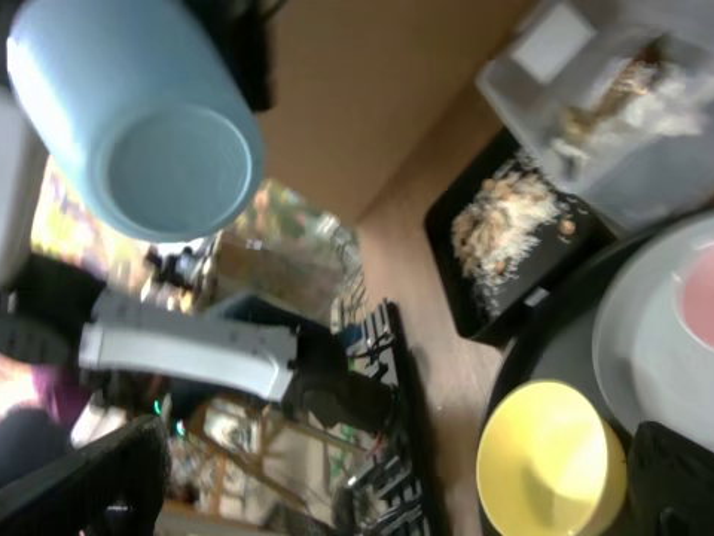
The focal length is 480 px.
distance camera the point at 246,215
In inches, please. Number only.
113.4
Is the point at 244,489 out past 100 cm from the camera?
yes
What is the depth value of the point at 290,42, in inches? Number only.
32.7
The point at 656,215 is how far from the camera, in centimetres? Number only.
41.0
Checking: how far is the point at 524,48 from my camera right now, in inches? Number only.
23.3
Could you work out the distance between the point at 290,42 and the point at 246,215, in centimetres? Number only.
211.6
